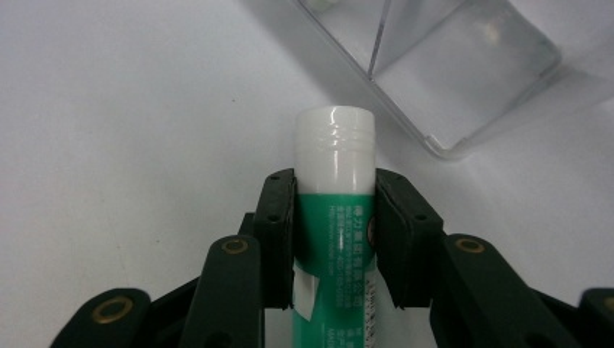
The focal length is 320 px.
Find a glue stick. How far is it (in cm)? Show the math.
Pixel: (333, 315)
Edge pixels: (299, 226), (371, 226)
Size in the image = 371 − 299 = 72 px
Physical size ≈ 1.8 cm
Depth = focal length × physical size / size in the image = 320 × 1.8 / 72 = 8.0 cm
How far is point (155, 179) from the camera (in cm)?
12.2
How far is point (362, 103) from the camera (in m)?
0.117
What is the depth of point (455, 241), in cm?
6.7
